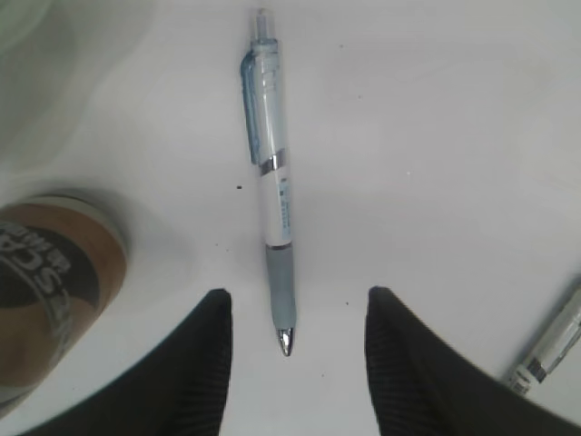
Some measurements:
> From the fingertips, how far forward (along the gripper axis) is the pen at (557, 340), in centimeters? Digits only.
6.7
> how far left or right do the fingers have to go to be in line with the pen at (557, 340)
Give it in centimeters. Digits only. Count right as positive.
+11.8
